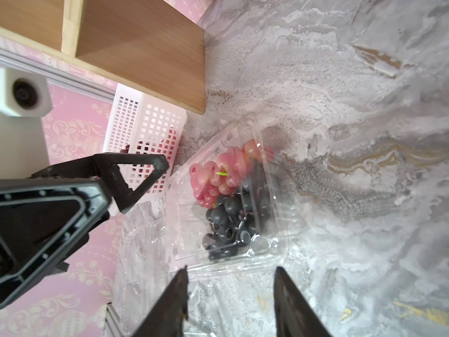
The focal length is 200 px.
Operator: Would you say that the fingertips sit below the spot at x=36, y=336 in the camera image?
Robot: No.
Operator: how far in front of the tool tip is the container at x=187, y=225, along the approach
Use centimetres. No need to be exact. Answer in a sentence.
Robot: Counting only the direction the gripper points, the container at x=187, y=225 is ahead of the jaw tips by 22 cm.
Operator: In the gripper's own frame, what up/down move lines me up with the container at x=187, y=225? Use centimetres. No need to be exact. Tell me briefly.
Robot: Go 16 cm down.
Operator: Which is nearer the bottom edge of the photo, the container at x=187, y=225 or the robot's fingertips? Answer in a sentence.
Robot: The robot's fingertips are closer to the bottom edge than the container at x=187, y=225.
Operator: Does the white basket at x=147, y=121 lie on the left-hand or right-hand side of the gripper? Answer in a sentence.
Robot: In the photo, the white basket at x=147, y=121 is found to the left of the gripper.
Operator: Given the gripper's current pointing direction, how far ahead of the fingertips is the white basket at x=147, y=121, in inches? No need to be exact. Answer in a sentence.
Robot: The approach-axis offset between the TCP and the white basket at x=147, y=121 is 11 in.
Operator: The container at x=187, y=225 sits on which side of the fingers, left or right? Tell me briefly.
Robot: Measured against the claw, the container at x=187, y=225 lies left.
